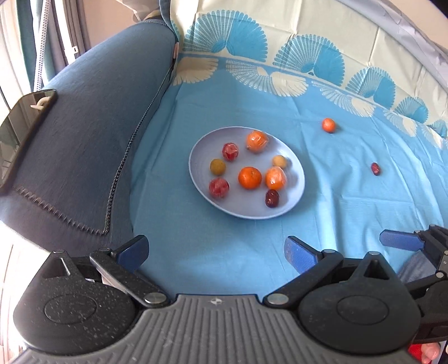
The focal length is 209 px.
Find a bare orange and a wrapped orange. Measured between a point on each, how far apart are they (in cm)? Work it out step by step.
Bare orange: at (249, 178), depth ≈ 32.5 cm
Wrapped orange: at (257, 141), depth ≈ 37.3 cm
Difference in the image plane ≈ 7.3 cm
Depth difference = 37.3 − 32.5 = 4.8 cm
Straight-line distance = √(difference in the image plane² + depth difference²) = √(7.3² + 4.8²) = 8.7 cm
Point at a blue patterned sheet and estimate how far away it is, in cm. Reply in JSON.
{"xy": [224, 246], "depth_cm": 28.4}
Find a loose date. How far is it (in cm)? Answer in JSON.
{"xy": [375, 168], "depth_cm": 39.7}
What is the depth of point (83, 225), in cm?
18.8
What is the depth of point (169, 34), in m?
0.48
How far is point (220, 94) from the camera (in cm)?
50.3
